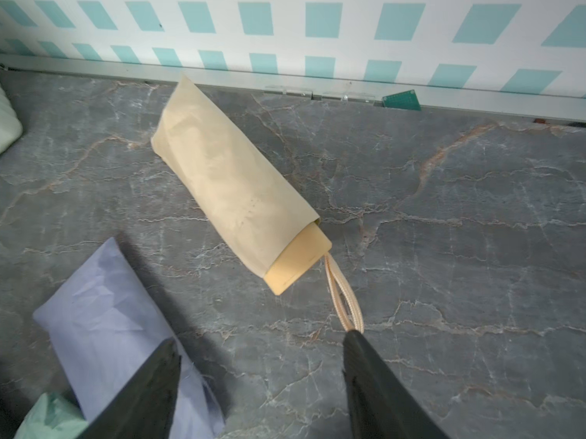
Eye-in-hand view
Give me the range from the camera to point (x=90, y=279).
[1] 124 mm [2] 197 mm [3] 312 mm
2
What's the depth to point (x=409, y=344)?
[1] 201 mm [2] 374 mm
1
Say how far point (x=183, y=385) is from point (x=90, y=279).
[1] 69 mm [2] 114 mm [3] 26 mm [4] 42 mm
2
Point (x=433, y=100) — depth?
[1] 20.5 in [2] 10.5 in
2
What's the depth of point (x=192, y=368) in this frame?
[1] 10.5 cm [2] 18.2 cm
2
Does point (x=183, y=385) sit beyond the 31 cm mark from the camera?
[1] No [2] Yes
1
